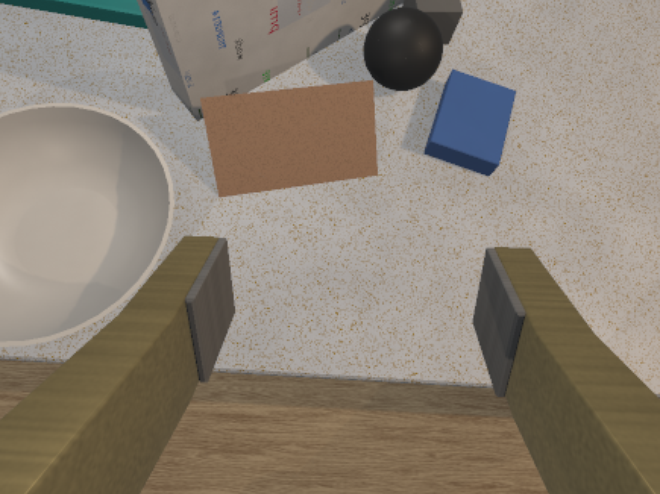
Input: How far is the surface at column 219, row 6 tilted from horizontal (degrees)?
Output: ~90°.
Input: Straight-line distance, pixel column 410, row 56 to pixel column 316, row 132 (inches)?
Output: ~3.7 inches.
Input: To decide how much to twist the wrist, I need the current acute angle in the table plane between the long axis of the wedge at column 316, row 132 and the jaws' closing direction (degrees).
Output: ~14°.
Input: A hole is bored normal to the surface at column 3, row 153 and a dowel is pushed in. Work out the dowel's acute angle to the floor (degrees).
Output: ~40°.
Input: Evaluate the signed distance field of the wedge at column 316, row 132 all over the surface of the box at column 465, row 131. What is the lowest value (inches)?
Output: ~1.7 inches.
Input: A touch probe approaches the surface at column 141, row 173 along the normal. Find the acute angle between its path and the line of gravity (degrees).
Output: ~47°.
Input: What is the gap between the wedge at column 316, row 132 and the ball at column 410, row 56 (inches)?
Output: ~0.9 inches.
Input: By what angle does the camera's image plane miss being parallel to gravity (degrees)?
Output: ~72°.
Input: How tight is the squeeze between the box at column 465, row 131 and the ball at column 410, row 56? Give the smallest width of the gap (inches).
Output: ~0.6 inches.
